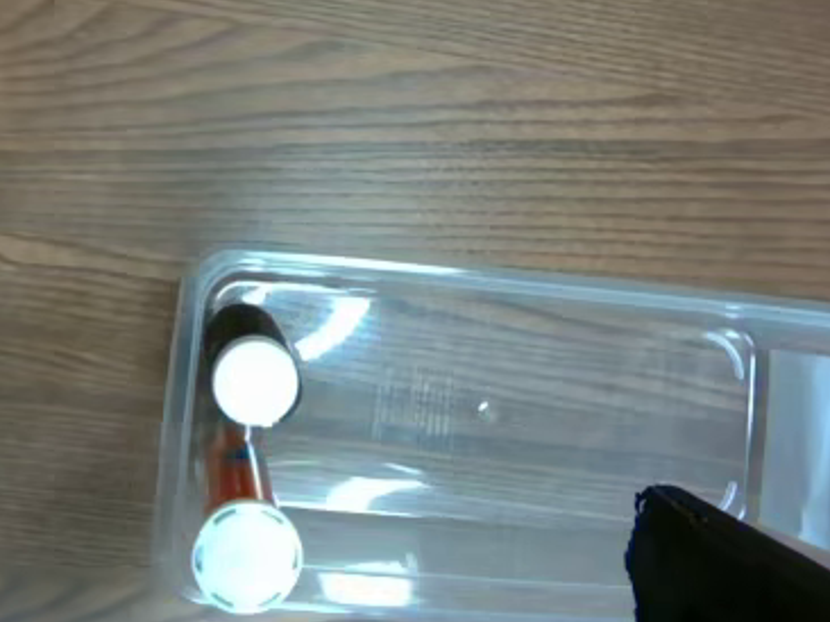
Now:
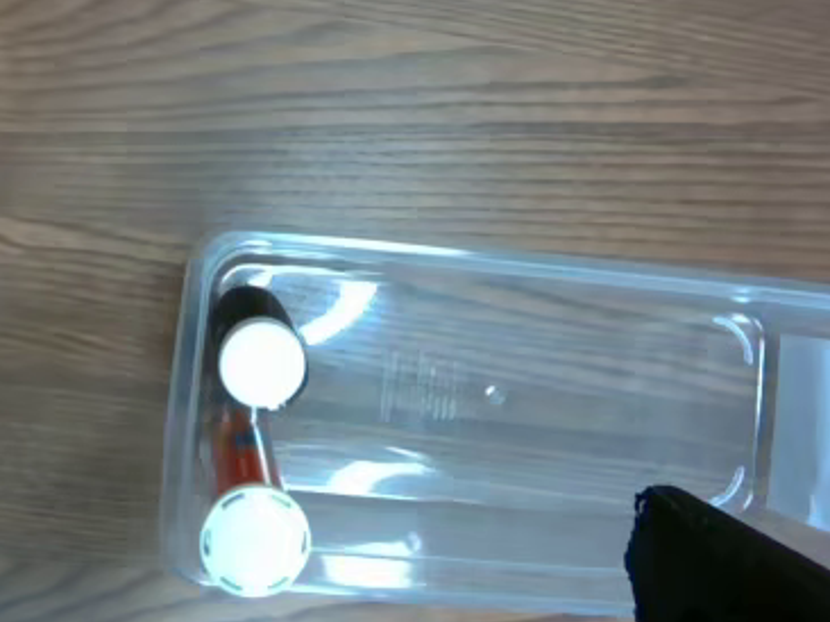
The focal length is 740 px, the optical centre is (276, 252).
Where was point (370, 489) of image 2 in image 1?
[365, 505]
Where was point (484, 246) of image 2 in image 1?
[476, 263]
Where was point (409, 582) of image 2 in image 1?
[403, 599]
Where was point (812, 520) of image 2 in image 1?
[804, 536]
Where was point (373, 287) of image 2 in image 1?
[366, 303]
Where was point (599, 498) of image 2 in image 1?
[594, 513]
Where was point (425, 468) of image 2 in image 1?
[420, 484]
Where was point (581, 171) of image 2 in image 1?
[572, 188]
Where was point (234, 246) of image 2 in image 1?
[228, 264]
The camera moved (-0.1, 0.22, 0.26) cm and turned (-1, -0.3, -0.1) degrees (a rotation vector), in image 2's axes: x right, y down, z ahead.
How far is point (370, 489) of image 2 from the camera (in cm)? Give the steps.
Same point in image 1: (365, 505)
Lens distortion: small
Without the rotation = (365, 505) rotated by (1, 0.3, 0.1) degrees = (368, 491)
Shift in x = 368 - 370 = -2 px, too small to triangulate
Estimated depth ~ 36.9 cm
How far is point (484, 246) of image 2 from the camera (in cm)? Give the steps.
Same point in image 1: (476, 263)
Lens distortion: small
Without the rotation = (476, 263) rotated by (1, 0.3, 0.1) degrees = (480, 250)
Shift in x = 480 - 484 = -4 px, too small to triangulate
Estimated depth ~ 37.8 cm
